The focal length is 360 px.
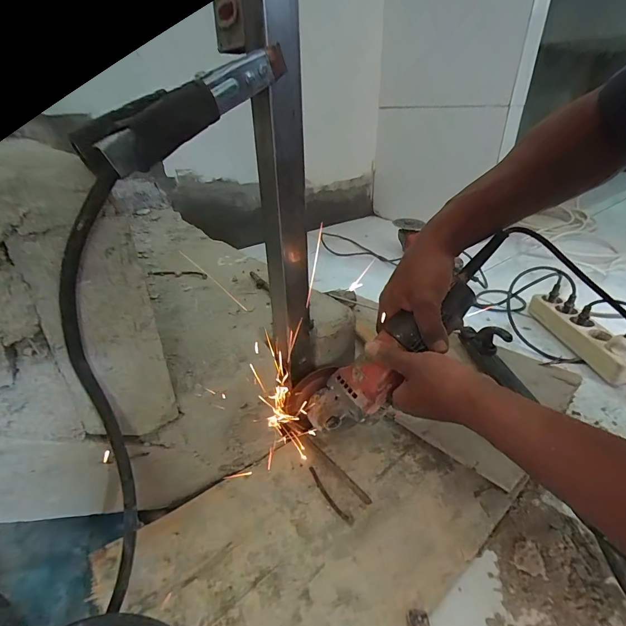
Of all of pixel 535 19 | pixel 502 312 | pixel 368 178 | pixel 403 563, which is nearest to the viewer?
pixel 403 563

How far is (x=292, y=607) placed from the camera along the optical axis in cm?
31.5

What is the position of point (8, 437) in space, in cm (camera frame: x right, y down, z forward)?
(-22.5, 9.2, 26.3)

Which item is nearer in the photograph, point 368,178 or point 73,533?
point 73,533

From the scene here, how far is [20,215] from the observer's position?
224 millimetres

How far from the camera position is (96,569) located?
32.7 cm

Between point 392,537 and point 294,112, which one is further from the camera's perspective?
point 392,537

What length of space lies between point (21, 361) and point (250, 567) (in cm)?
27.1

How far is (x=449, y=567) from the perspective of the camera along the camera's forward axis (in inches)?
13.70

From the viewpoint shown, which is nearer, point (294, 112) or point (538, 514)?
point (294, 112)

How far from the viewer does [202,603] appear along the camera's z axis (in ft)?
1.032

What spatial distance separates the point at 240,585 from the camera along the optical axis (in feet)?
1.078

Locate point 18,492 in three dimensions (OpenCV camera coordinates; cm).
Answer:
(-23.8, 14.5, 28.8)

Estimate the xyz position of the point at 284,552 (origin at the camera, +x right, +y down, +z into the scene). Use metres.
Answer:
(-0.028, 0.238, 0.355)

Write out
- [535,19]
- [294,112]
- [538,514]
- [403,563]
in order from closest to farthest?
[294,112] → [403,563] → [538,514] → [535,19]

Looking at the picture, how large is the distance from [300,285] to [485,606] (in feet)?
1.161

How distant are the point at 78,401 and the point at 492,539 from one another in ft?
1.366

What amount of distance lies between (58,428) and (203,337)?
17.3cm

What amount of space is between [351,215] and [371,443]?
1.086 meters

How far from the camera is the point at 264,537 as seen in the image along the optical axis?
36.7cm

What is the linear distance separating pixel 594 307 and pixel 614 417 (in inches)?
8.37

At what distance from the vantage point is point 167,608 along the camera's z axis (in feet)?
1.010

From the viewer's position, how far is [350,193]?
141.4 centimetres
